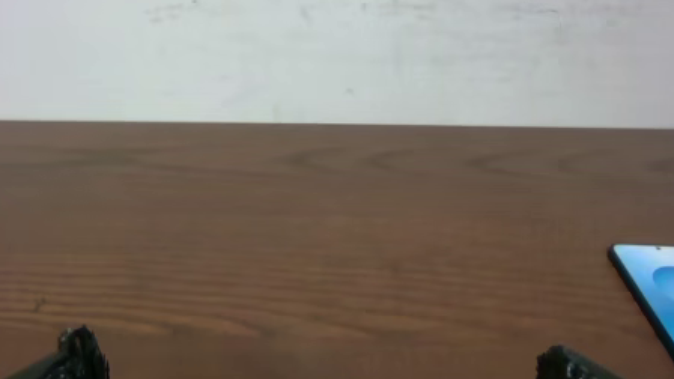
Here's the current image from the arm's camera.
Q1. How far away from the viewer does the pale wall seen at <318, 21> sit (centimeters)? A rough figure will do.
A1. 55 cm

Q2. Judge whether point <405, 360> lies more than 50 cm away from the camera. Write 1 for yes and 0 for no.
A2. 0

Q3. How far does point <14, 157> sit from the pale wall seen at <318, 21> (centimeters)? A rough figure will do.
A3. 37 cm

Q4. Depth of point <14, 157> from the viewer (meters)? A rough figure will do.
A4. 0.52 m

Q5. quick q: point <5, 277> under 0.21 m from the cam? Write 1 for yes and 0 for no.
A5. 0

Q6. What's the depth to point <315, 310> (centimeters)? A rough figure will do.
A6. 34 cm

